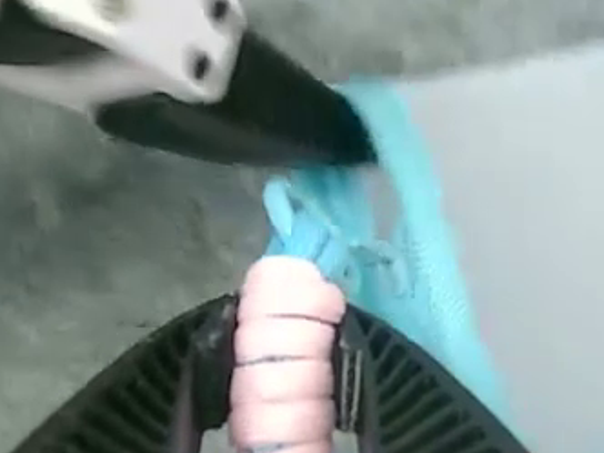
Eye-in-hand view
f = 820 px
* **the spot at 230,120 depth value:** 143 millimetres
* **direct distance the spot at 382,48–the spot at 230,120:** 150 millimetres
* **Distance (the spot at 302,284, the spot at 166,99):** 38 millimetres
* **3D dist the spot at 261,124 to the spot at 337,321:** 39 millimetres
* **additional distance the spot at 62,224 beyond the spot at 302,284:** 119 millimetres
* **closer: the spot at 337,321 or the spot at 382,48:** The spot at 337,321
* **the spot at 261,124 camera depth:** 148 millimetres
* **camera range to the spot at 166,99:** 137 millimetres
